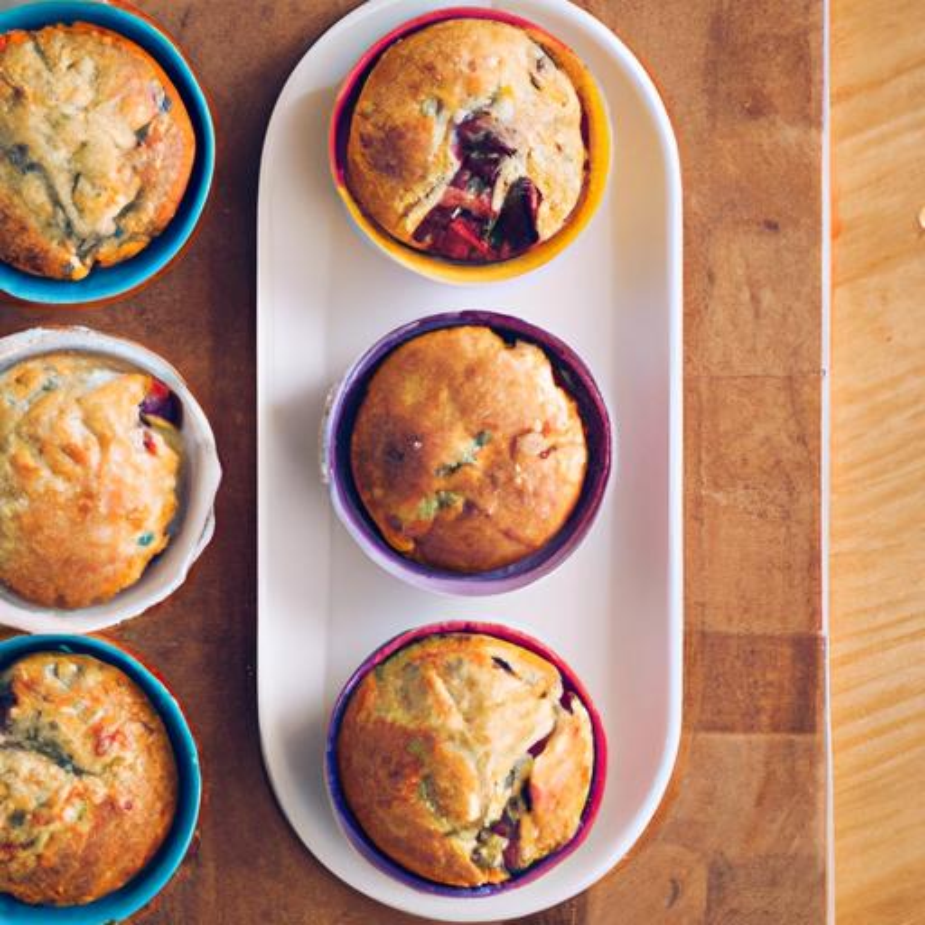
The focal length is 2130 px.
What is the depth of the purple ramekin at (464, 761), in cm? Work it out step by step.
Edges: (324, 761), (606, 759)
Actual span ≈ 8.0 cm
Span in pixels = √((606 - 324)² + (761 - 759)²) = 282 px
Depth = focal length · actual span / span in pixels = 2130 · 8.0 / 282 = 60.4 cm
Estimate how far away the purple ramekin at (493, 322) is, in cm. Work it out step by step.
Edges: (319, 453), (613, 453)
Actual span ≈ 8.3 cm
Span in pixels = 613 - 319 = 294 px
Depth = focal length · actual span / span in pixels = 2130 · 8.3 / 294 = 60.1 cm
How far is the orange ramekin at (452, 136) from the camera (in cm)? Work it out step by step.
Edges: (328, 145), (612, 145)
Actual span ≈ 8.1 cm
Span in pixels = 612 - 328 = 284 px
Depth = focal length · actual span / span in pixels = 2130 · 8.1 / 284 = 60.8 cm
